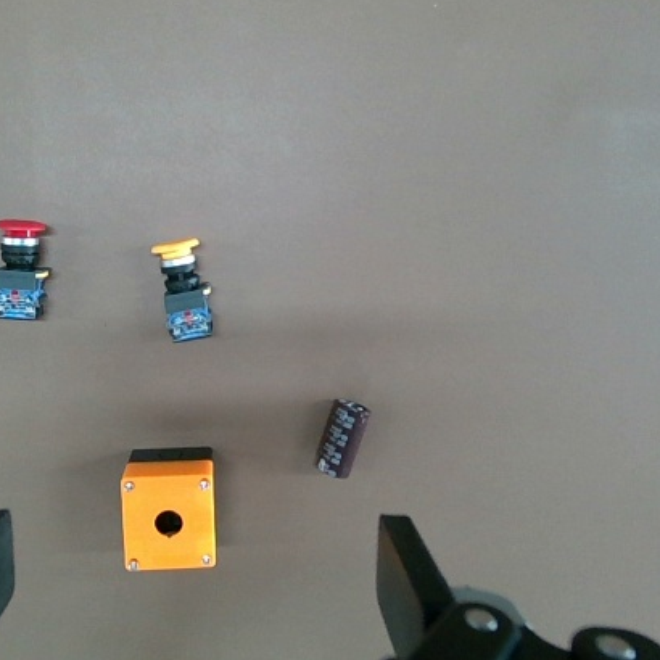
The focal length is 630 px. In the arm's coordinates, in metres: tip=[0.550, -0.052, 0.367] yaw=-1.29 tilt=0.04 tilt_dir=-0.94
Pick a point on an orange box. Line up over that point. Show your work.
Orange box: at (168, 515)
Going straight down, the gripper lands at: (208, 335)
Error right in the picture ≈ -0.036 m
Error up in the picture ≈ -0.146 m
Picture right, in the arm's axes = (cos(yaw), sin(yaw)) = (cos(-1.29), sin(-1.29)) = (0.277, -0.961)
Picture up, in the arm's axes = (-sin(yaw), cos(yaw)) = (0.961, 0.277)
Move = error right × picture right + error up × picture up = -0.036 × (0.277, -0.961) + (-0.146) × (0.961, 0.277) = (-0.150, -0.006) m
Target = tip + move = (0.550, -0.052) + (-0.150, -0.006) = (0.400, -0.058) m
Distance to move = √((-0.150)² + (-0.006)²) = 0.150 m
Lined up before moving (within 0.02 m)? 0.150 ≥ 0.02, so no
